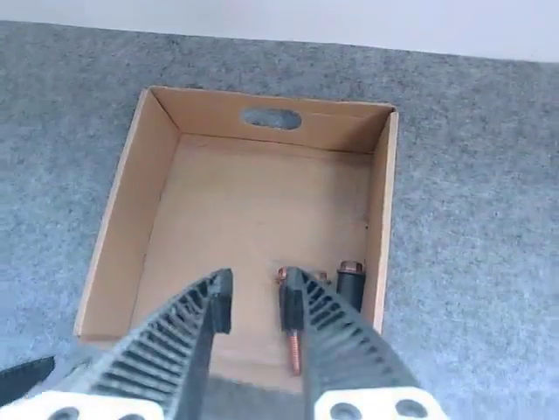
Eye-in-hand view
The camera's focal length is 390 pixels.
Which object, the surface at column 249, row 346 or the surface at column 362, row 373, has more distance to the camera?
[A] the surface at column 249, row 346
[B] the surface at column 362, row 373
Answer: A
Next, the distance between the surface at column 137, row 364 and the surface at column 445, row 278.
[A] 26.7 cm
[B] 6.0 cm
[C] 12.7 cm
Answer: A
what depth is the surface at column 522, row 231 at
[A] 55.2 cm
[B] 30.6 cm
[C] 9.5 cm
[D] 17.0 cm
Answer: B
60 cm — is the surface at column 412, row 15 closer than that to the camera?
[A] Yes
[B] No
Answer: A
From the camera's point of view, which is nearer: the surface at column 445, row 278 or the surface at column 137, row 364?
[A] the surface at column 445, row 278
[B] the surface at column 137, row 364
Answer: B
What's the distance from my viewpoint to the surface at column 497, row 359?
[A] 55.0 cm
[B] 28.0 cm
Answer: B
